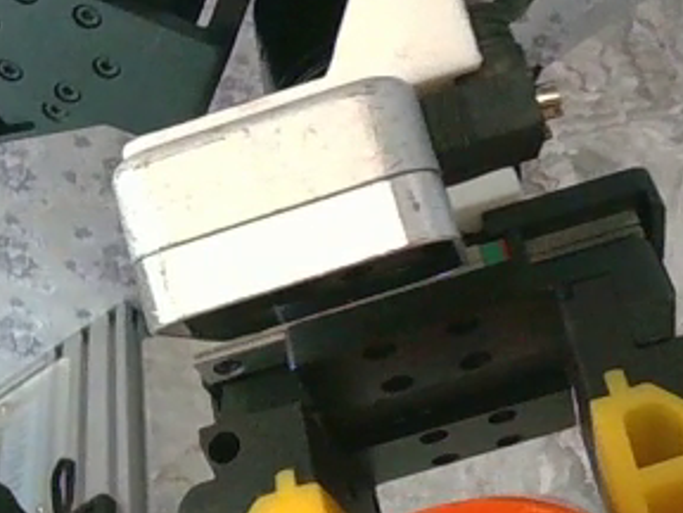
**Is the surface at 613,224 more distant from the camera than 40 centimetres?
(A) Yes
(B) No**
B

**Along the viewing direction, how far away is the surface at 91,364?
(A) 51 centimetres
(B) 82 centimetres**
B

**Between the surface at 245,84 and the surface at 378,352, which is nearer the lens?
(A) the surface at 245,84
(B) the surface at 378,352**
B

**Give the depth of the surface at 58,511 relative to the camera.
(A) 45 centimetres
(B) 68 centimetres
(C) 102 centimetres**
B

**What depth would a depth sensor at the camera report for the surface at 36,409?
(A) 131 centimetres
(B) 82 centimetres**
B

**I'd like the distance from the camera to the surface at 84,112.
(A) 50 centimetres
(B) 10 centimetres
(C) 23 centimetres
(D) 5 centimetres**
C

